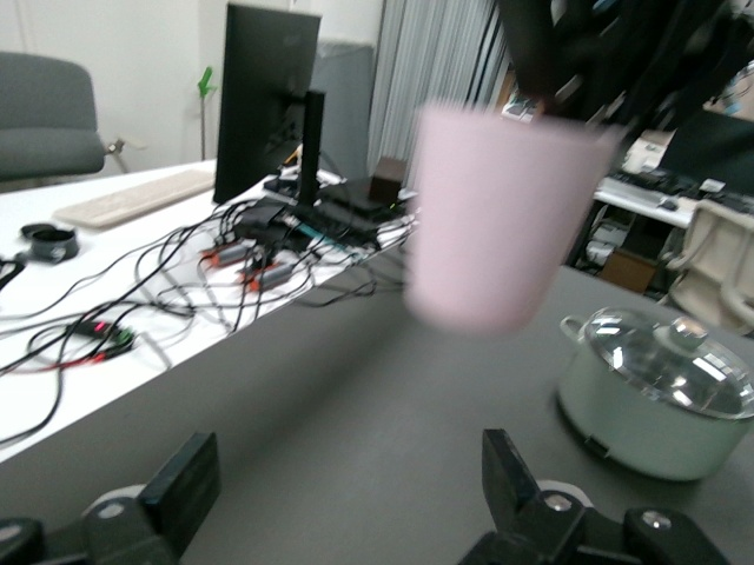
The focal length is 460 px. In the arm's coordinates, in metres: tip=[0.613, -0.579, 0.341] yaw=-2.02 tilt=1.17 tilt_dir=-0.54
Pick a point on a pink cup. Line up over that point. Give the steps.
Pink cup: pixel (503, 185)
Spot straight below the gripper: below the picture
Error right in the picture ≈ 0.063 m
Error up in the picture ≈ 0.120 m
Picture right, in the arm's axes = (cos(yaw), sin(yaw)) = (cos(-2.02), sin(-2.02)) = (-0.434, -0.901)
Picture up, in the arm's axes = (-sin(yaw), cos(yaw)) = (0.901, -0.434)
Move = error right * picture right + error up * picture up = 0.063 * (-0.434, -0.901) + 0.120 * (0.901, -0.434) = (0.081, -0.109) m
New position = tip + move = (0.613, -0.579) + (0.081, -0.109) = (0.694, -0.688) m
Distance to move = sqrt(0.081^2 + (-0.109)^2) = 0.136 m
Already lined up (within 0.02 m)? 0.136 >= 0.02, so no
